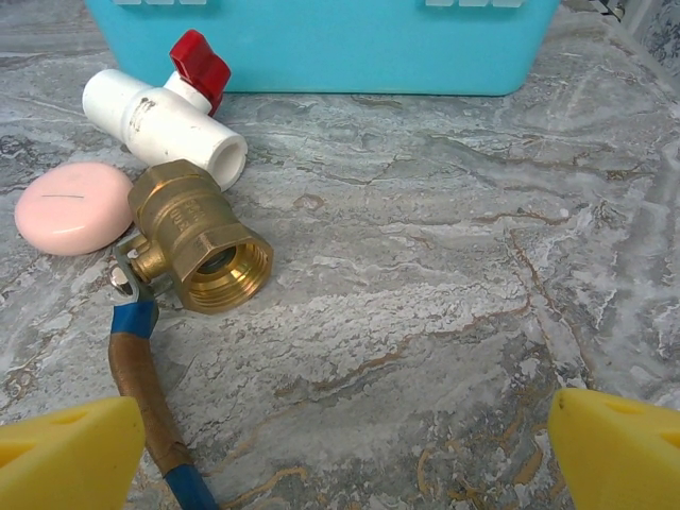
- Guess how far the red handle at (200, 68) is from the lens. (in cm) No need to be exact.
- About 19 centimetres.
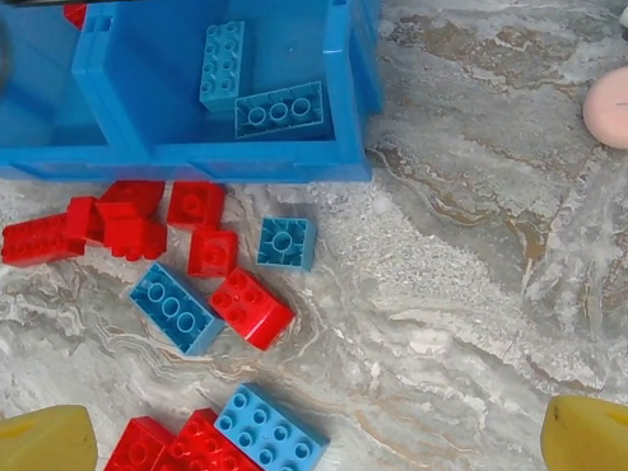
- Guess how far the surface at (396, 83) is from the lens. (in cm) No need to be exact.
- About 35 centimetres.
